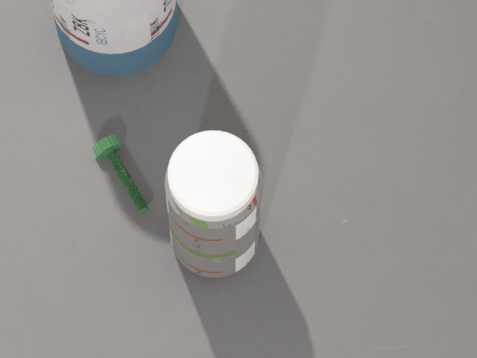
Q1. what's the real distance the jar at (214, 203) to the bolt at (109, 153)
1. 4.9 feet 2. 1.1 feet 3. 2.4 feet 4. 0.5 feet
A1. 4

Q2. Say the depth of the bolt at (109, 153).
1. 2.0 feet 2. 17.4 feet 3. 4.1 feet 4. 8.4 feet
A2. 3

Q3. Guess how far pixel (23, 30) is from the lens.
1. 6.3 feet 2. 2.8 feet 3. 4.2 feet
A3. 3

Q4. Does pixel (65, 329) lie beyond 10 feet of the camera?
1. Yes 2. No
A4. 2

